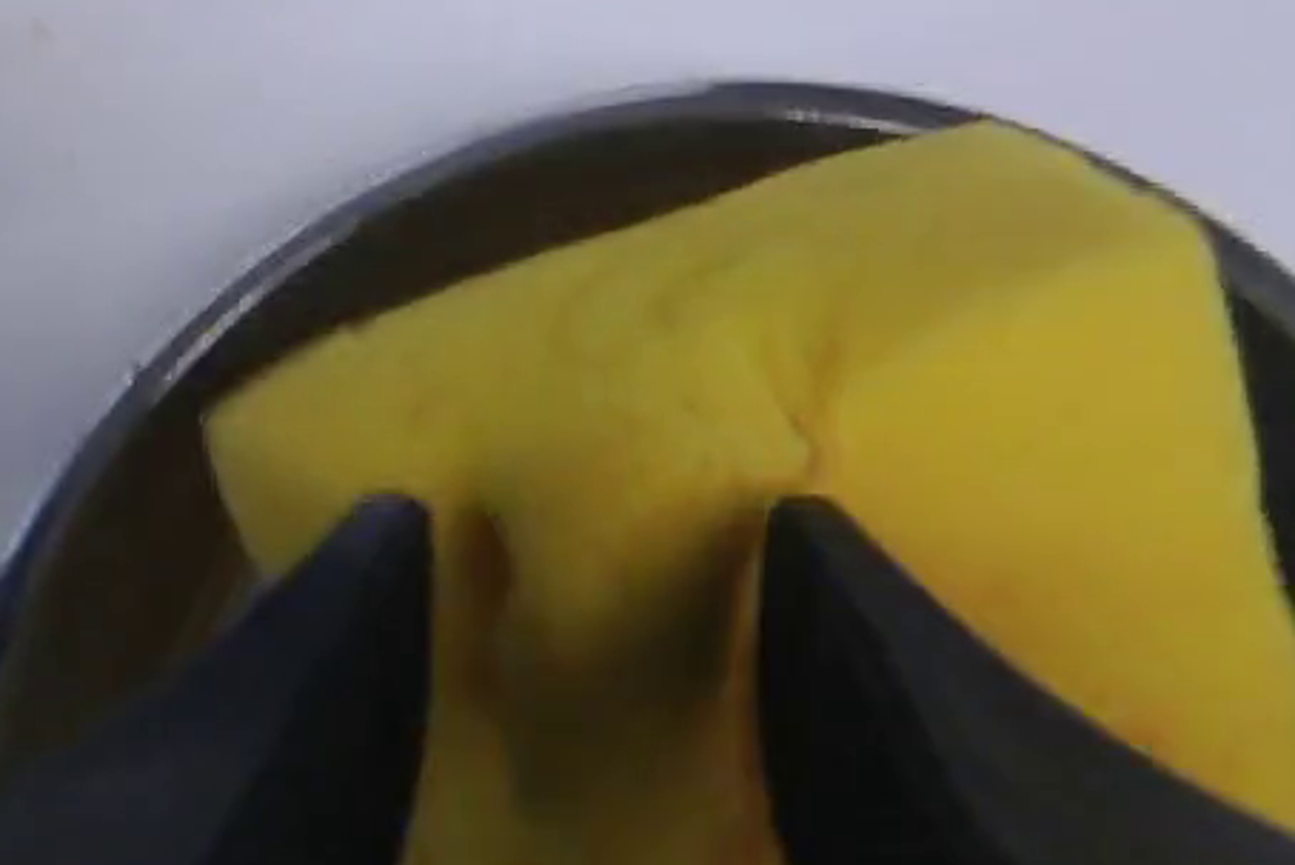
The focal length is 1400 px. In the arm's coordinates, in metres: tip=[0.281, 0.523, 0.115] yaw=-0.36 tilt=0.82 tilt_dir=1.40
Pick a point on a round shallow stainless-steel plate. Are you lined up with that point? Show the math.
Round shallow stainless-steel plate: at (209, 326)
Going straight down, the gripper lands at: (614, 690)
Offset right in the picture ≈ -0.089 m
Offset up in the picture ≈ 0.082 m
Picture right, in the arm's axes = (cos(yaw), sin(yaw)) = (cos(-0.36), sin(-0.36)) = (0.936, -0.352)
Picture up, in the arm's axes = (-sin(yaw), cos(yaw)) = (0.352, 0.936)
Move = offset right × picture right + offset up × picture up = -0.089 × (0.936, -0.352) + 0.082 × (0.352, 0.936) = (-0.054, 0.108) m
Target = tip + move = (0.281, 0.523) + (-0.054, 0.108) = (0.227, 0.631) m
Length of the move = √((-0.054)² + 0.108²) = 0.121 m
Lined up (within 0.02 m)? 0.121 ≥ 0.02, so no
